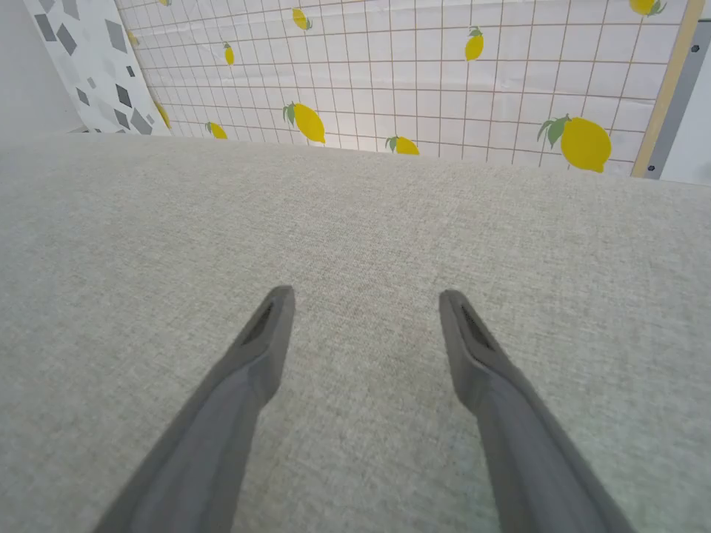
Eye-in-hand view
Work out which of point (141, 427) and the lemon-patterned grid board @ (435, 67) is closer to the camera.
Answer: point (141, 427)
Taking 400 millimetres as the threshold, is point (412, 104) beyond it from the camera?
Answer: yes
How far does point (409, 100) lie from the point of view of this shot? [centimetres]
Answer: 67.6 centimetres
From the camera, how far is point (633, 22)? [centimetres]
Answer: 46.1 centimetres
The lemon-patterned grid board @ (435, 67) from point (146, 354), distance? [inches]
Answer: 25.7 inches
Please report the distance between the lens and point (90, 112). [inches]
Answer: 48.4 inches
